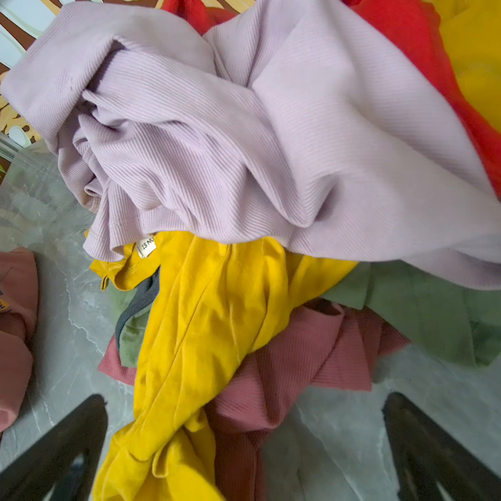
Query: How far ahead of the fingertips, in the direction they point, is the olive garment near column 441, row 316 in cm?
Result: 5.7
Query: If I wanted my jaws lined up with the olive garment near column 441, row 316, how far would I slide sideways in cm? Use signs: + is right.
Result: 10.8
